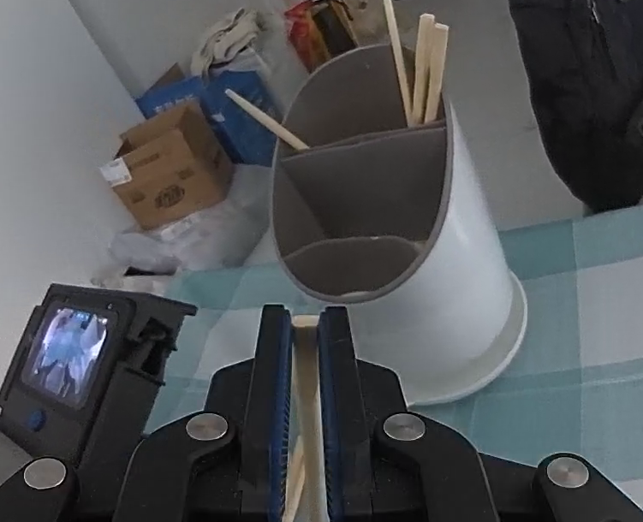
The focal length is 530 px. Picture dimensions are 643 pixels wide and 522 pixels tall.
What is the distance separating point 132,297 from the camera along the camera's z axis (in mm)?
225

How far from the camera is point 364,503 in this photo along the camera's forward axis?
7.1cm

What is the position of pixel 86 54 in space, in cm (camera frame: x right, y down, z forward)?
(-65.7, -55.8, 127.9)

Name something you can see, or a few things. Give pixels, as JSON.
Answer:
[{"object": "holder", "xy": [403, 241]}, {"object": "chopstick", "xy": [311, 447]}]

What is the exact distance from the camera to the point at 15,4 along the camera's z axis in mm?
1073

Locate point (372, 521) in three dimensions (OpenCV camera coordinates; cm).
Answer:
(0.7, 3.8, 7.0)

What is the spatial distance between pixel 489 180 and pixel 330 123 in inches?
34.73

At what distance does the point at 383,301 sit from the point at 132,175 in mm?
1149

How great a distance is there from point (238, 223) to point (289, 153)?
1.00 metres

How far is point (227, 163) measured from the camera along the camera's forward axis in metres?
1.36

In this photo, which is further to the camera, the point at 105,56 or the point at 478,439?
the point at 105,56

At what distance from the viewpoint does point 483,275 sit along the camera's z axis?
0.26 m

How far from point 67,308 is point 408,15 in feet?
7.20

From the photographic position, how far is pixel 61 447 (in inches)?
7.47

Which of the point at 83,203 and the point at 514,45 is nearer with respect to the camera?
the point at 83,203

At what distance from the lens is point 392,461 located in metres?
0.08

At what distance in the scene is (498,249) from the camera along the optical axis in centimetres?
27.8

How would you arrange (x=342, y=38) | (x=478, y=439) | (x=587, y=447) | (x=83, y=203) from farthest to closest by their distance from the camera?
(x=342, y=38) → (x=83, y=203) → (x=478, y=439) → (x=587, y=447)
